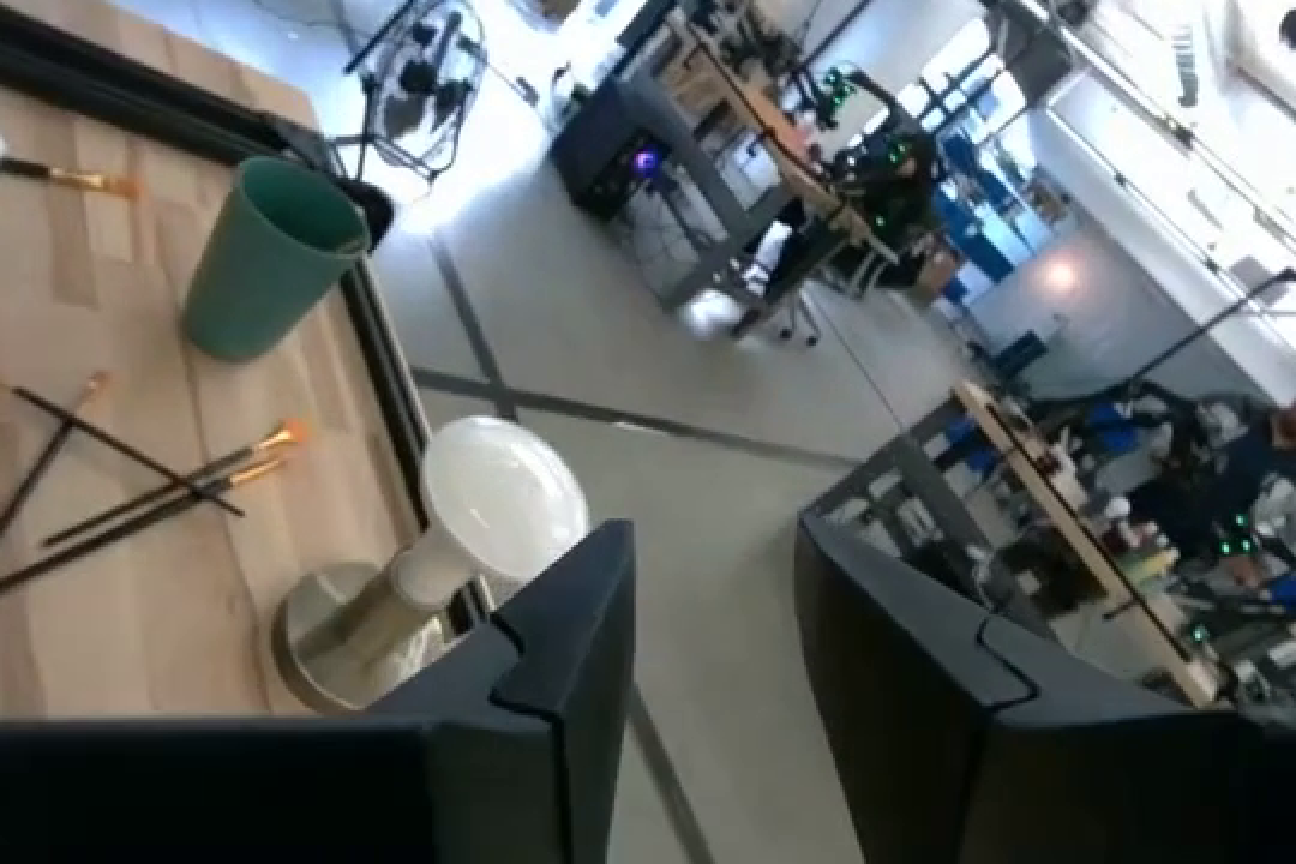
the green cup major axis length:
0.135 m
